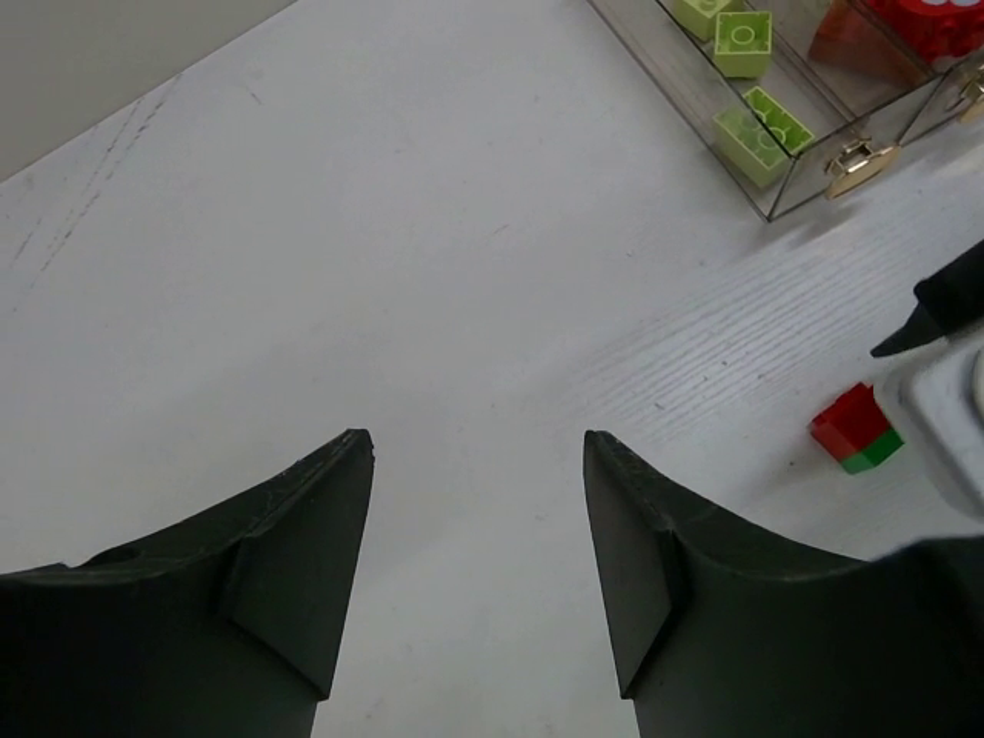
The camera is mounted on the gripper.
Question: If the gripper shifted slightly right, as seen from its camera, would its distance to the green brick @ (x=743, y=34) become smaller or larger?
Answer: smaller

Question: Hand placement for shoving the red lego @ (x=938, y=29) toward the gripper: right or left side of it, from the camera's view?
Answer: right

Question: If the robot kept only the left half of the image, would the green brick @ (x=743, y=34) still be visible?
Answer: no

